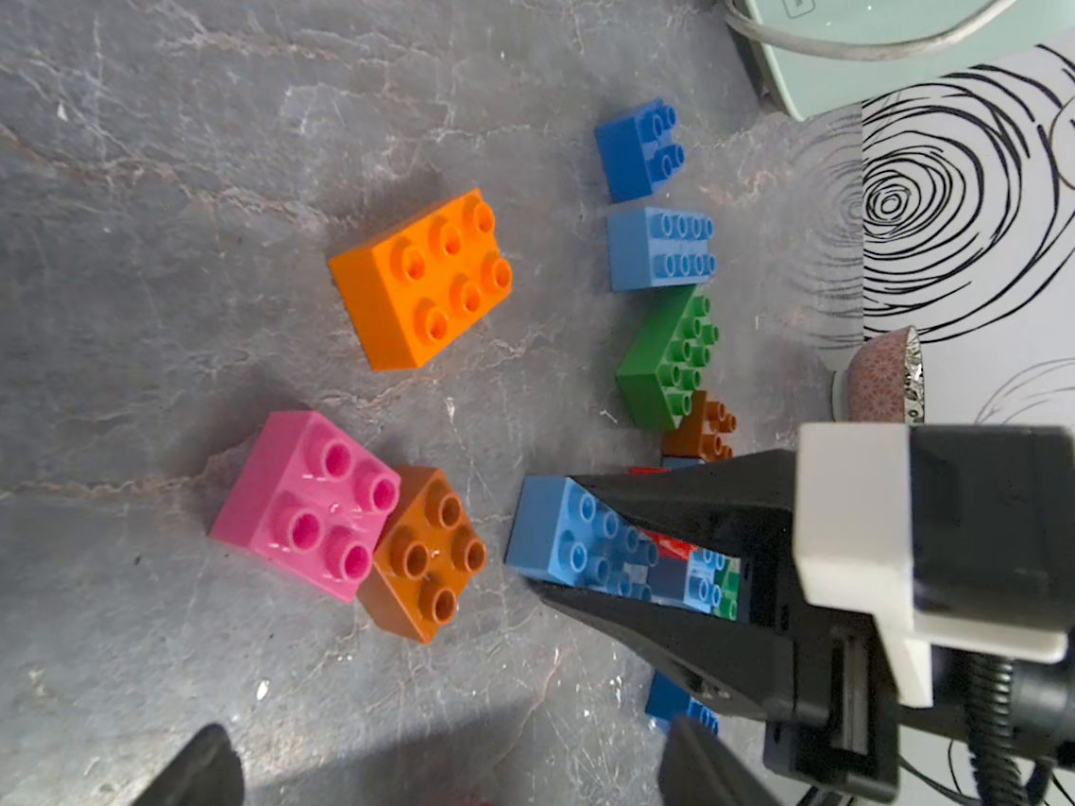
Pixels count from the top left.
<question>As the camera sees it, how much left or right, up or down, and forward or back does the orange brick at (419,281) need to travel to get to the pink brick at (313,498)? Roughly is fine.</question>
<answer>1 inch to the left / 2 inches down / 1 inch back</answer>
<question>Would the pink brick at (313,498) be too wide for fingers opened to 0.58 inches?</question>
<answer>yes</answer>
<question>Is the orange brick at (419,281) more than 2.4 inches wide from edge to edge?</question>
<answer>no</answer>
